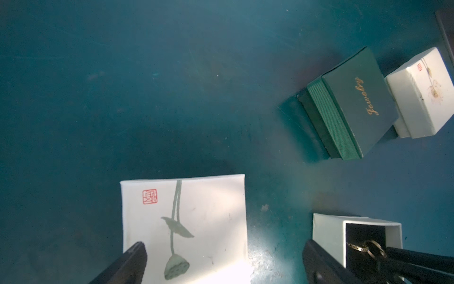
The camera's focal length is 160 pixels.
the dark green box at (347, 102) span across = 8.6 cm
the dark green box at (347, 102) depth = 15.0 cm
